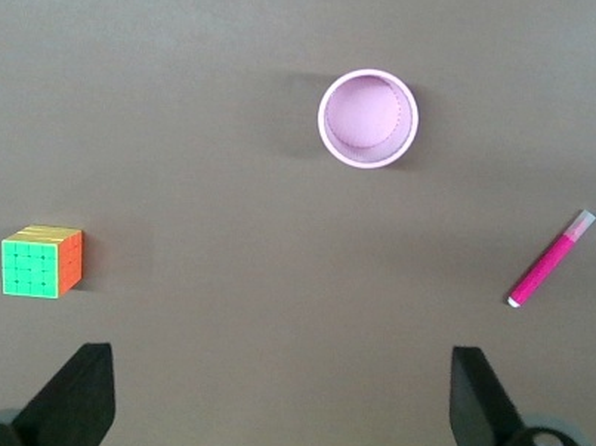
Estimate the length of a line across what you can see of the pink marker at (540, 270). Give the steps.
Real size ~ 13.5 cm
Edge pixels: (510, 305), (591, 212)
Size in the image = sqrt((591 - 510)**2 + (305 - 212)**2) = 123 px
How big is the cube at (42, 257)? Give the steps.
Real size ~ 7.8 cm
Edge pixels: (42, 226), (42, 297)
Size in the image = 297 - 226 = 71 px
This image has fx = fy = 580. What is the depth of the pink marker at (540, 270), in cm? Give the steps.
Depth = focal length * real size / size in the image = 580 * 13.5 / 123 = 63.7 cm
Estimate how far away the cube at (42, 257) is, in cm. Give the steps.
Depth = focal length * real size / size in the image = 580 * 7.8 / 71 = 63.7 cm
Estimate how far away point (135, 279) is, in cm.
65.7
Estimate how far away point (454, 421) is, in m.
0.150
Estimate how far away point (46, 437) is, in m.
0.116
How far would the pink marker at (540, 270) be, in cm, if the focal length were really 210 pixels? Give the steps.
Depth = focal length * real size / size in the image = 210 * 13.5 / 123 = 23.0 cm
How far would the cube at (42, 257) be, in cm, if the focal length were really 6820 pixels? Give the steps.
Depth = focal length * real size / size in the image = 6820 * 7.8 / 71 = 749.2 cm
